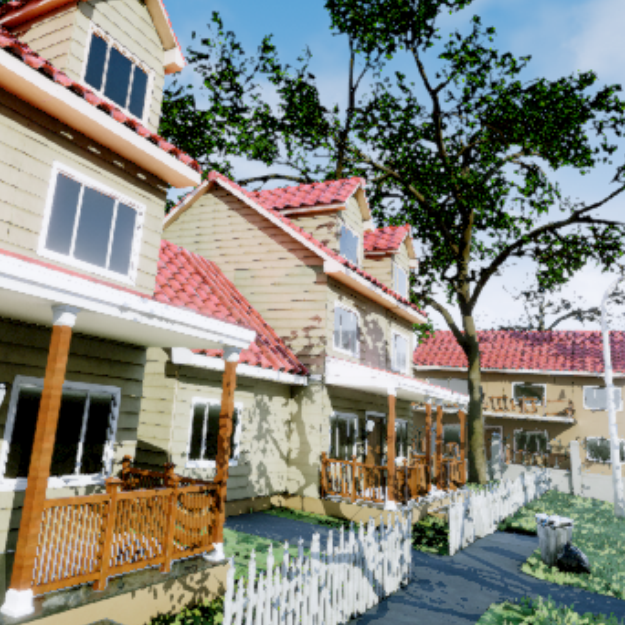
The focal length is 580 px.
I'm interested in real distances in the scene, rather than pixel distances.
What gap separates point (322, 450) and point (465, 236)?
17.7 metres

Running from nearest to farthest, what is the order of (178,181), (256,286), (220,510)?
(220,510) → (178,181) → (256,286)

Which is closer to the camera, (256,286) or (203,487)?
(203,487)

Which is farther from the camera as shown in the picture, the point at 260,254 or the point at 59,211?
the point at 260,254

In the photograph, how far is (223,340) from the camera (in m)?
8.05

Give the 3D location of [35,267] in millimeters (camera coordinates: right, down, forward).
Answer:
(-2565, -415, 5074)

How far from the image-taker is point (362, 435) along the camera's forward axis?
18.2 m

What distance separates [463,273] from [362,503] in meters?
17.7

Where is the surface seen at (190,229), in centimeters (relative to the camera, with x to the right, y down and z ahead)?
(-403, -277, 1861)

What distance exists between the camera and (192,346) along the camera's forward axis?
8763 mm

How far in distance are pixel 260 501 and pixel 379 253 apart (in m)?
10.3

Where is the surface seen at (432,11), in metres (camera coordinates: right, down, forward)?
(4.18, -10.75, 20.59)

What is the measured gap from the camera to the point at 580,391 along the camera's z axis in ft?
132

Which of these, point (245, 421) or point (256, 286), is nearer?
point (245, 421)

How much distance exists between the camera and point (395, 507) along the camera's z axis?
15274 mm

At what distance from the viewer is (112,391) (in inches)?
345

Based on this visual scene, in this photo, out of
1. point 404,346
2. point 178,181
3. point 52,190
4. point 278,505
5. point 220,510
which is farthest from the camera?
point 404,346

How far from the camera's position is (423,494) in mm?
17136

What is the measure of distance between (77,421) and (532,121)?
1870cm

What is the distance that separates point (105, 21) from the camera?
27.8ft

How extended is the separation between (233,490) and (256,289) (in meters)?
5.93

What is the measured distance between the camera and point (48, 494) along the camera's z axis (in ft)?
25.2

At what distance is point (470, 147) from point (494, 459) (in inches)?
607
